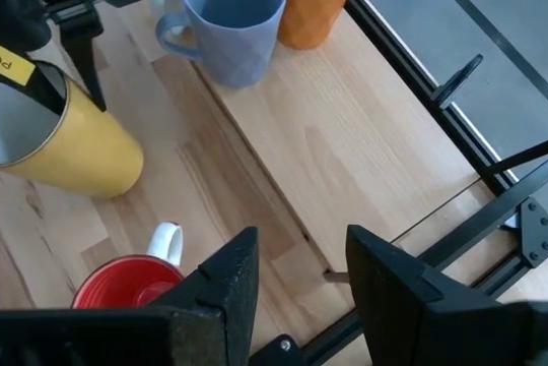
Sweeping your eyes across the image from left to right, which do you reach first, the orange mug at pixel (310, 18) or the white handle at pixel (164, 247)? the white handle
If you cropped inward from the left edge of this photo, which would be cut off first, the white handle or the orange mug at pixel (310, 18)? the white handle
Which direction, right or left, in the camera's frame, would you tell someone to slide the gripper so it sits level with the blue-grey mug at pixel (232, 50) side to side? left
